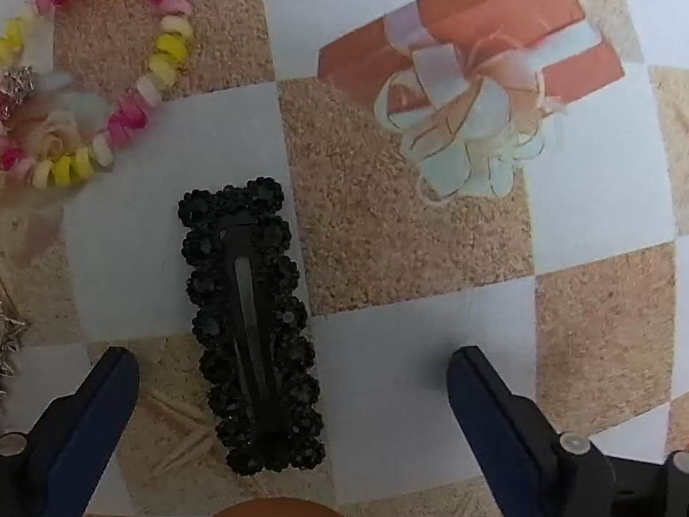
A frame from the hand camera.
<question>Depth reading at the black beaded hair clip (inches)?</question>
<answer>4.2 inches.</answer>
<question>Exceeds 0.6 inches in width: the black beaded hair clip? (Y/N)</question>
<answer>Y.</answer>
